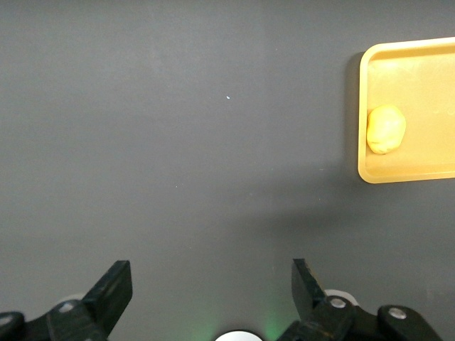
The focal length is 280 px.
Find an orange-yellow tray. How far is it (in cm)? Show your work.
Pixel: (409, 74)
Edges: (406, 42), (406, 180)
Size in pixels = 180 - 42 = 138 px
Actual size ≈ 26.3 cm
Distance from the camera = focal length × actual size / size in pixels = 280 × 26.3 / 138 = 53.4 cm
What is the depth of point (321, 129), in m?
0.559
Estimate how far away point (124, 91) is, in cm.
54.8
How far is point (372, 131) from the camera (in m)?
0.521
